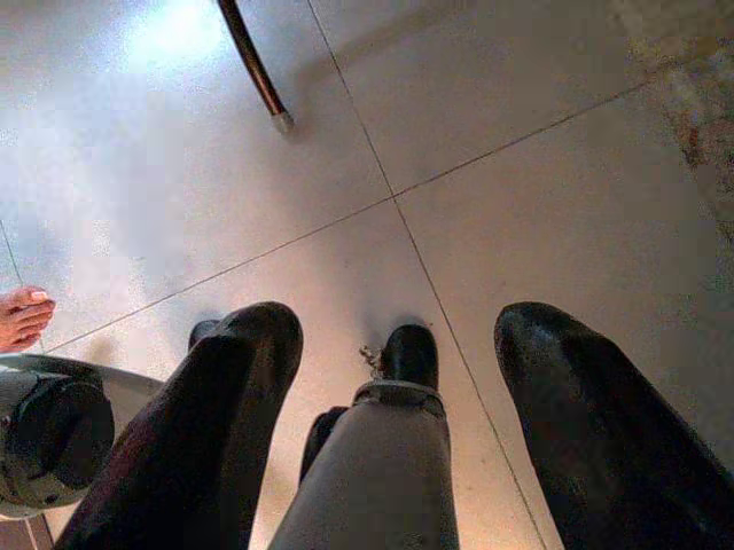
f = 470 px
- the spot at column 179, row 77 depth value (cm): 66.9
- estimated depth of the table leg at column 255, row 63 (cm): 56.5
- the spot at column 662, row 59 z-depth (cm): 60.3
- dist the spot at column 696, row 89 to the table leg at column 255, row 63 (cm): 56.1
